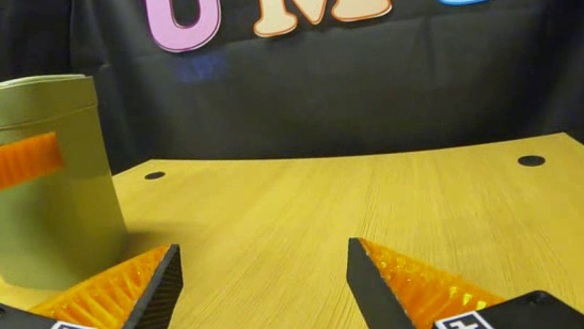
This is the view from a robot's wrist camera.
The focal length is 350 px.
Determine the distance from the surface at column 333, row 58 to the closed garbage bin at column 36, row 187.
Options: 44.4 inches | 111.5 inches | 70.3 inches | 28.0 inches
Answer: 28.0 inches
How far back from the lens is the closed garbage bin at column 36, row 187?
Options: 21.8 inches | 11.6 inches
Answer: 11.6 inches
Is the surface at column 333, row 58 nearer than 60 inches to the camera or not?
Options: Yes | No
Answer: Yes
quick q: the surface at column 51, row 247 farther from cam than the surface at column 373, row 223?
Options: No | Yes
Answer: No
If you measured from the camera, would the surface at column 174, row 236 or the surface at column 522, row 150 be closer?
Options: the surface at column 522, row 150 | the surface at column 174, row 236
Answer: the surface at column 174, row 236
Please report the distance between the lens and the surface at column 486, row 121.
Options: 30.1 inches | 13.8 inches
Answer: 30.1 inches
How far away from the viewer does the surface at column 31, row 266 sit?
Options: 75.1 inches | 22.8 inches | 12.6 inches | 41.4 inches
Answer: 12.6 inches
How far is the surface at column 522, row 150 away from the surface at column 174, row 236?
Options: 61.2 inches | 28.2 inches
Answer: 28.2 inches
